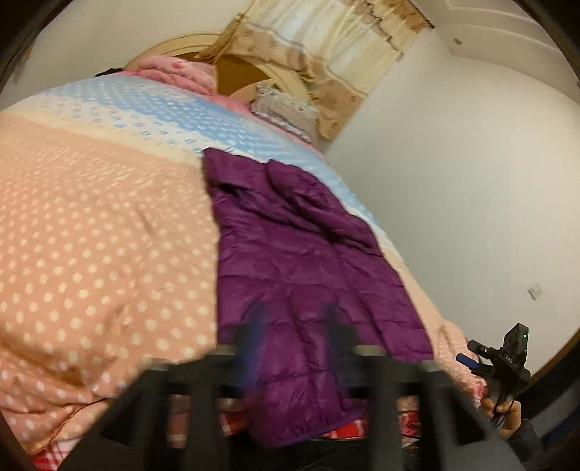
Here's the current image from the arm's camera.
The distance from the camera to point (363, 97) exceeds that to point (141, 178) by 1.393 m.
Looking at point (448, 188) and point (474, 299), the one further back is point (448, 188).
The actual distance between point (363, 97) and point (141, 178) is close to 2.111 m.
The z-distance from the camera to point (456, 166) is 1.340 m.
The estimated depth of point (476, 187) from the camera is 1.183 m.
